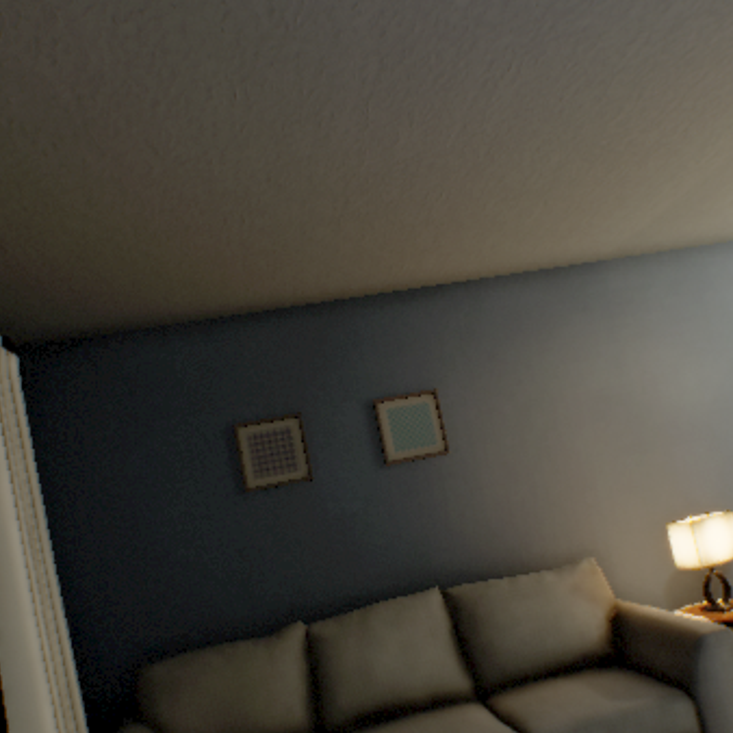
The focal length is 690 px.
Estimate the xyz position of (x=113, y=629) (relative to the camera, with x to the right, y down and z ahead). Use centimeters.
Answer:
(-121, 127, 320)

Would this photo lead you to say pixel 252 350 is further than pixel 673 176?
Yes

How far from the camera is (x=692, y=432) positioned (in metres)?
3.86

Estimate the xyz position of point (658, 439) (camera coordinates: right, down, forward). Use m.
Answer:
(1.62, 0.42, 3.82)

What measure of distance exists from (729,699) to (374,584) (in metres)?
1.63

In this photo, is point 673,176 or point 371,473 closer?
point 673,176

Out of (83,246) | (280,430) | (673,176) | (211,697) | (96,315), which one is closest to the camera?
(83,246)

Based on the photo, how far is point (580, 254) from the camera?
3827mm

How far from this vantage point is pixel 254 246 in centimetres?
283

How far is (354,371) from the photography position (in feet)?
12.0

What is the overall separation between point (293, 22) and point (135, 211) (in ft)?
3.12

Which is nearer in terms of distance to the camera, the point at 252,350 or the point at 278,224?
the point at 278,224

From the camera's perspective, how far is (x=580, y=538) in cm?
363

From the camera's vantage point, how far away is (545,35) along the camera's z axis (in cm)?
190

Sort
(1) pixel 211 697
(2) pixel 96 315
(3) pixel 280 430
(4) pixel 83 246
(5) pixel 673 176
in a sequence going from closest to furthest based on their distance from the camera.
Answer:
(4) pixel 83 246
(1) pixel 211 697
(5) pixel 673 176
(2) pixel 96 315
(3) pixel 280 430

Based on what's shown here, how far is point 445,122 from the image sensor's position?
87.1 inches

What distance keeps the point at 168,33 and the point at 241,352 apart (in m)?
2.10

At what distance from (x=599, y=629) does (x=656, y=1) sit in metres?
2.41

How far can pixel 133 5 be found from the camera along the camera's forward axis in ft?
4.97

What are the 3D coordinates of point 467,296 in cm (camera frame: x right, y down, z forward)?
(55, -36, 385)

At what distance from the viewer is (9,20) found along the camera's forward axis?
148cm

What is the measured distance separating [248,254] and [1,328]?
1.21 metres

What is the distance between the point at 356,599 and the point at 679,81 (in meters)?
2.56
